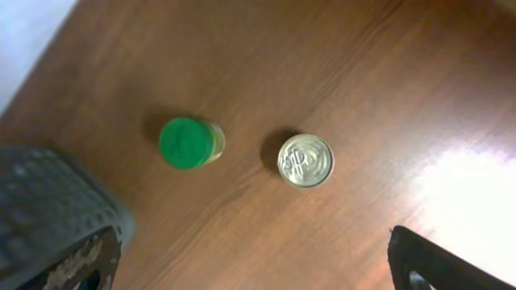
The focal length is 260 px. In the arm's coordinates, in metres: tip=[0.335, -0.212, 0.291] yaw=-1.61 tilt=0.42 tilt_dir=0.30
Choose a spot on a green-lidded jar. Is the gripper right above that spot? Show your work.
Green-lidded jar: at (192, 139)
Where the gripper would land: (285, 163)
Error right in the picture ≈ -0.114 m
Error up in the picture ≈ 0.033 m
Picture right, in the arm's axes = (cos(yaw), sin(yaw)) = (cos(-1.61), sin(-1.61)) = (-0.039, -0.999)
Picture up, in the arm's axes = (-sin(yaw), cos(yaw)) = (0.999, -0.039)
Move = error right · picture right + error up · picture up = -0.114 · (-0.039, -0.999) + 0.033 · (0.999, -0.039) = (0.037, 0.113) m
Target = tip + move = (0.335, -0.212) + (0.037, 0.113) = (0.372, -0.099) m
Length of the move = √(0.037² + 0.113²) = 0.119 m
Lined up (within 0.02 m)? 0.119 ≥ 0.02, so no
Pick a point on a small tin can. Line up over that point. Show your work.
Small tin can: at (305, 157)
Where the gripper would land: (285, 163)
Error right in the picture ≈ 0.027 m
Error up in the picture ≈ 0.008 m
Picture right, in the arm's axes = (cos(yaw), sin(yaw)) = (cos(-1.61), sin(-1.61)) = (-0.039, -0.999)
Picture up, in the arm's axes = (-sin(yaw), cos(yaw)) = (0.999, -0.039)
Move = error right · picture right + error up · picture up = 0.027 · (-0.039, -0.999) + 0.008 · (0.999, -0.039) = (0.007, -0.027) m
Target = tip + move = (0.335, -0.212) + (0.007, -0.027) = (0.342, -0.239) m
Length of the move = √(0.007² + (-0.027)²) = 0.028 m
Lined up before the move (within 0.02 m)? 0.028 ≥ 0.02, so no
